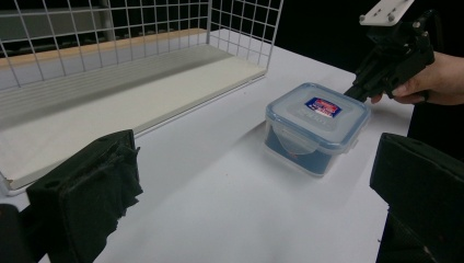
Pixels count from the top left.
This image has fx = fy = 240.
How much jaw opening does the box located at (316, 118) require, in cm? 9.3
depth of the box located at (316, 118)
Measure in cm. 25.4
